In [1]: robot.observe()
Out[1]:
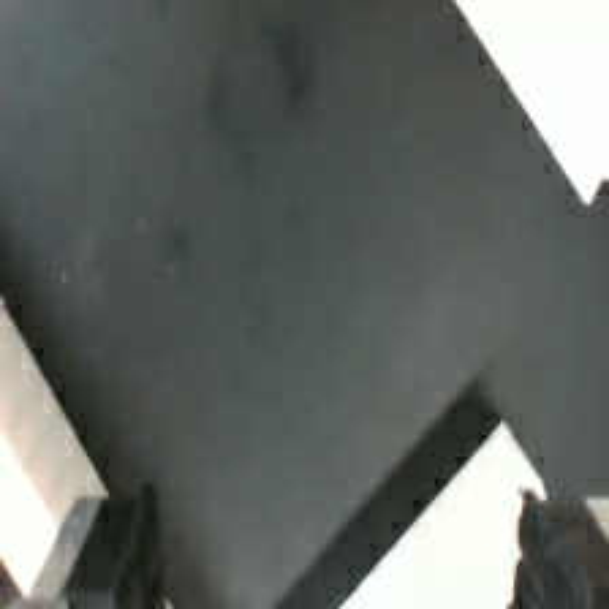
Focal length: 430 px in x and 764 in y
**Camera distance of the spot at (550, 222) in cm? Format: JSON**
{"answer_cm": 18.2}

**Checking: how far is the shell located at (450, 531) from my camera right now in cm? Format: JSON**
{"answer_cm": 19.6}

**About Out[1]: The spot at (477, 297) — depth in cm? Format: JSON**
{"answer_cm": 18.5}

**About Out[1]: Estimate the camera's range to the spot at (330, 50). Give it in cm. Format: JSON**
{"answer_cm": 16.5}

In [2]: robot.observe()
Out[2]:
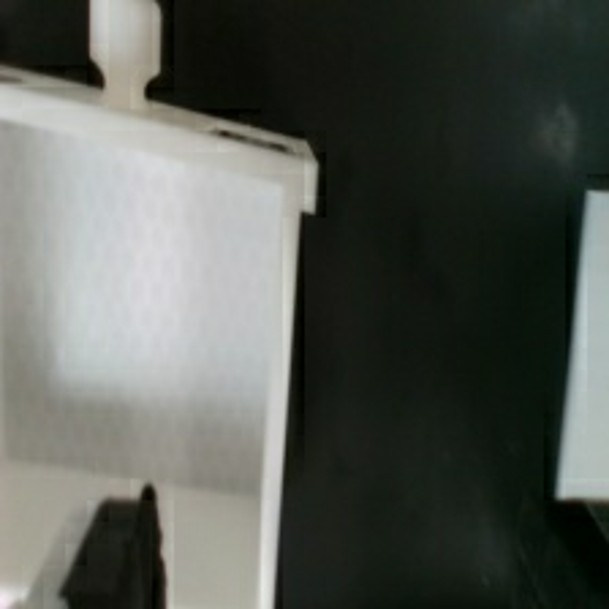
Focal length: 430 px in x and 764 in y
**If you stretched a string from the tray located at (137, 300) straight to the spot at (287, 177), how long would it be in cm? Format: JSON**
{"answer_cm": 7.3}

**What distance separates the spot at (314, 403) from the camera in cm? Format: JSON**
{"answer_cm": 16.8}

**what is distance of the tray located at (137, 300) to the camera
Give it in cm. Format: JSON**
{"answer_cm": 15.7}

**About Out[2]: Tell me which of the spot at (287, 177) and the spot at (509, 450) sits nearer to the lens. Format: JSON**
{"answer": "spot at (287, 177)"}

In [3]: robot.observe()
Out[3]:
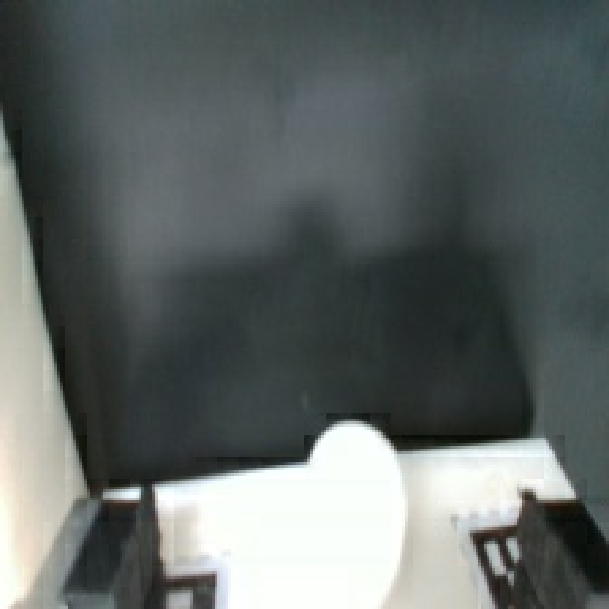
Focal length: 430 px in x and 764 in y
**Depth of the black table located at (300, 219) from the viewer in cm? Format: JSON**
{"answer_cm": 9.1}

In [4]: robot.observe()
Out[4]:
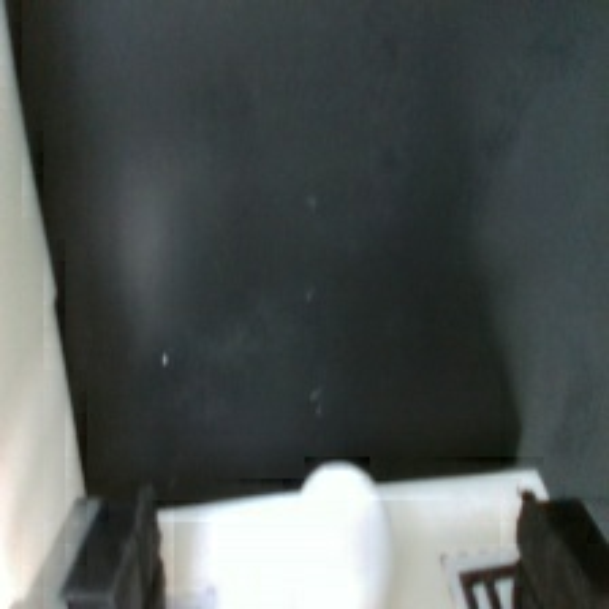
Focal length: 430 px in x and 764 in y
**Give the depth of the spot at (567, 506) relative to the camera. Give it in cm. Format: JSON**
{"answer_cm": 7.9}

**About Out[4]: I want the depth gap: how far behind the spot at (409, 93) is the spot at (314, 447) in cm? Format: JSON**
{"answer_cm": 2.0}

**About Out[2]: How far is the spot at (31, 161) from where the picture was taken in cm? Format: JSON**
{"answer_cm": 14.7}

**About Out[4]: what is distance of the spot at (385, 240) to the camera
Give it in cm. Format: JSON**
{"answer_cm": 9.3}

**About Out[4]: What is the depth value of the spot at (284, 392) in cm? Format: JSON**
{"answer_cm": 10.0}

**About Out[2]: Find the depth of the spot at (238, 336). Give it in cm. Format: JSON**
{"answer_cm": 16.2}

